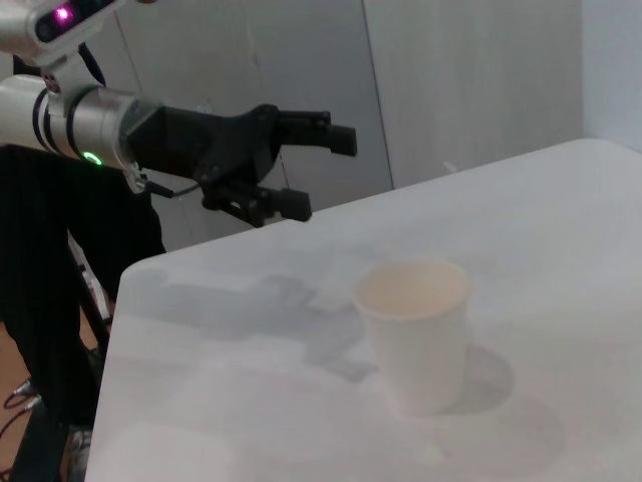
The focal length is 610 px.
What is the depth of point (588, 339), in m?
0.440
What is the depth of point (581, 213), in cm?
60.9
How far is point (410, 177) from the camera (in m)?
2.020
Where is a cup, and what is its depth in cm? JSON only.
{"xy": [413, 326], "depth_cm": 36.0}
